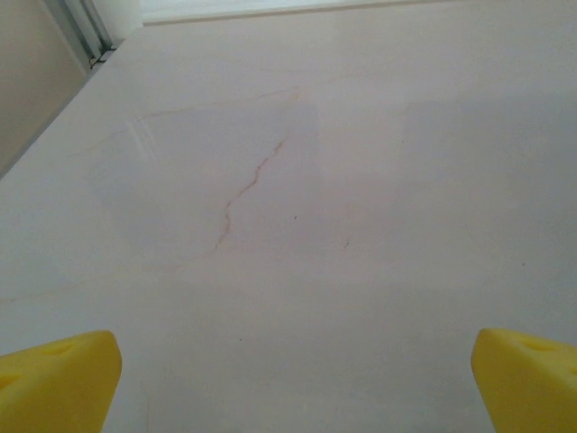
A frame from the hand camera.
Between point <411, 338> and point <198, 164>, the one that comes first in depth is point <411, 338>.
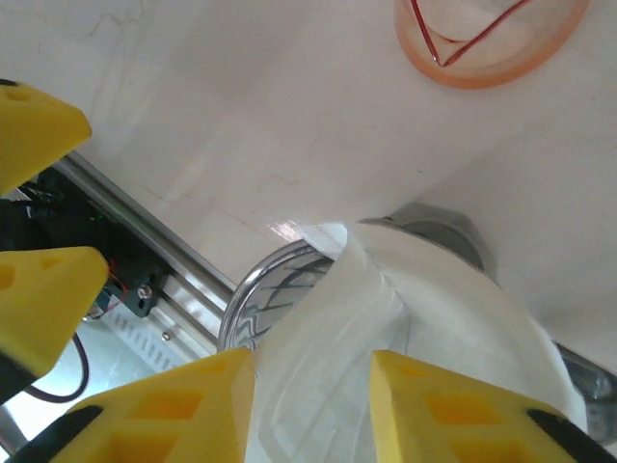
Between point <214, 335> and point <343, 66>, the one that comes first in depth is point <343, 66>.
